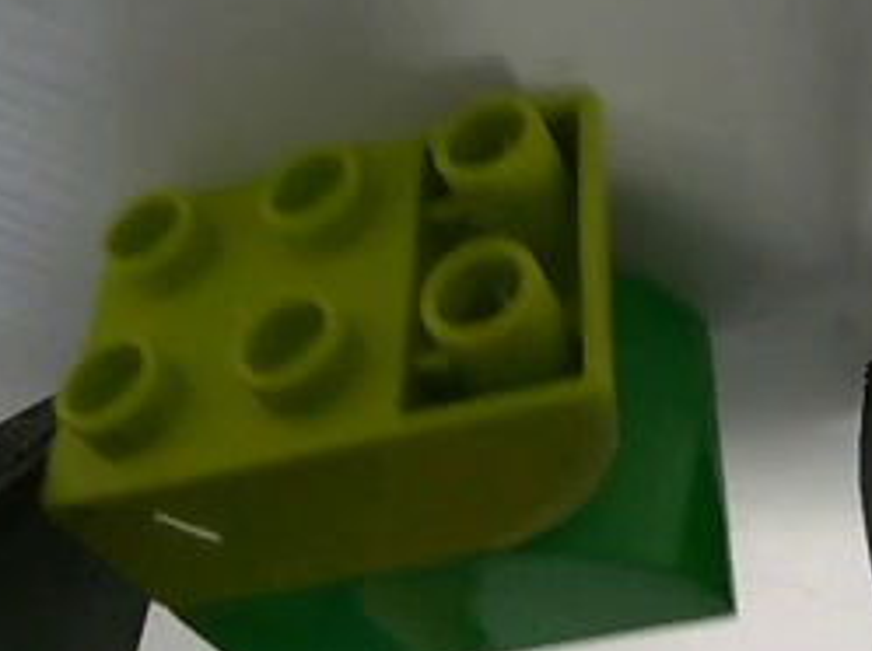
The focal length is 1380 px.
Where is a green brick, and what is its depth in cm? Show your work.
Position in the image: (344, 379)
Edge pixels: (56, 410), (610, 303)
Size in the image = sqrt((610 - 56)^2 + (410 - 303)^2) = 564 px
Physical size: about 4.1 cm
Depth = focal length * physical size / size in the image = 1380 * 4.1 / 564 = 10.0 cm
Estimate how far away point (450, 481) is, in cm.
9.8
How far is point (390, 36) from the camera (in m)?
0.112
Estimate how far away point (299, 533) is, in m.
0.103
